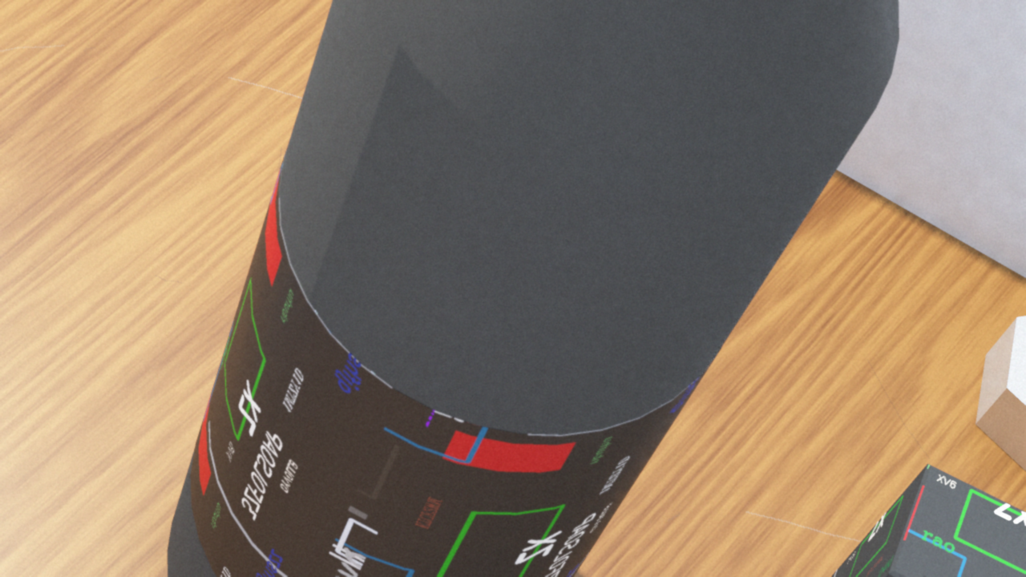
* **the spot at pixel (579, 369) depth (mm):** 416
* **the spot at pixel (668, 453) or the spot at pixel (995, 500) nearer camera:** spot at pixel (995, 500)
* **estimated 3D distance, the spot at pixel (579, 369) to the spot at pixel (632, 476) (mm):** 70
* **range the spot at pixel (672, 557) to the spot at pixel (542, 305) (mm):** 222
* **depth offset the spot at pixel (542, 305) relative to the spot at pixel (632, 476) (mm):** -82
